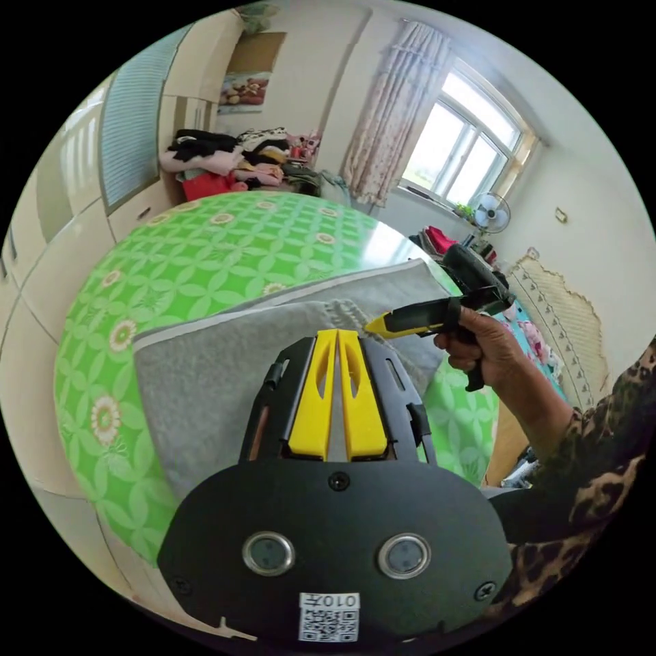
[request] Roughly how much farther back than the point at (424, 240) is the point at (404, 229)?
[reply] 45.7 in
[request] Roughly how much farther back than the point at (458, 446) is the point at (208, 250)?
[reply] 4.5 in
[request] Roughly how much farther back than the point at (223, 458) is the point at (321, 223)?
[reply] 17.7 in
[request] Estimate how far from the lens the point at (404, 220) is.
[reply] 92.3 in
